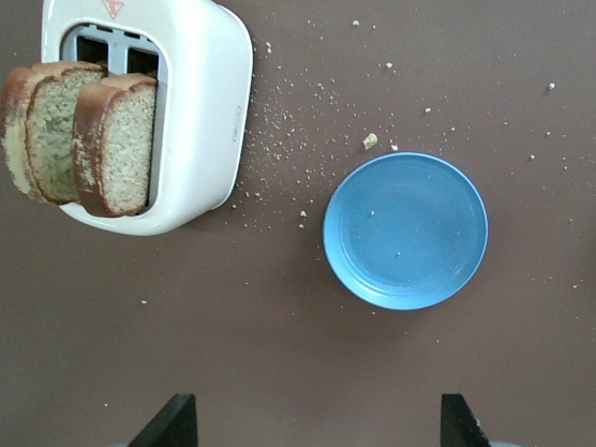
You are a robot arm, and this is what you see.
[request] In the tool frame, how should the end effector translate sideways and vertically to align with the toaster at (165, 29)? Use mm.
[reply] 130 mm to the left, 215 mm up
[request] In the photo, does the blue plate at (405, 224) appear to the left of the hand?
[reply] no
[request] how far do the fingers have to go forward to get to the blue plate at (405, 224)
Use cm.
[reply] 35.8 cm
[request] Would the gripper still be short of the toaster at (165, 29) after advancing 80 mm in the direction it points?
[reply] yes
